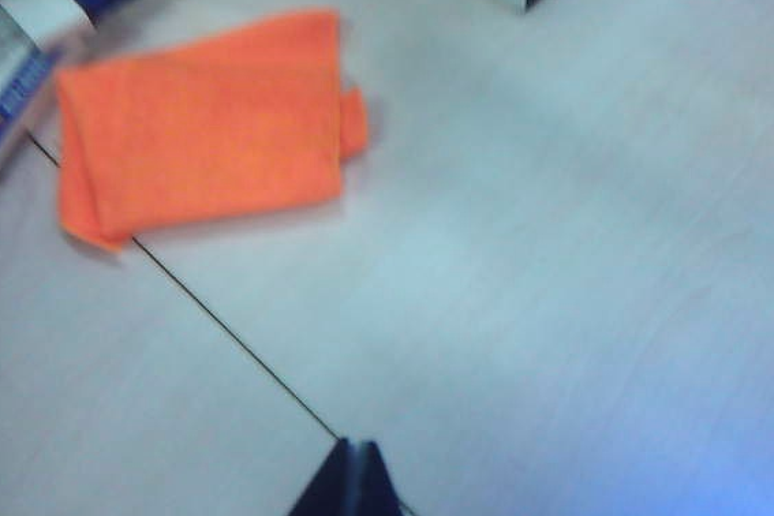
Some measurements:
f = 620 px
Distance from the fingertips to the cloth at (236, 122): 14 inches.
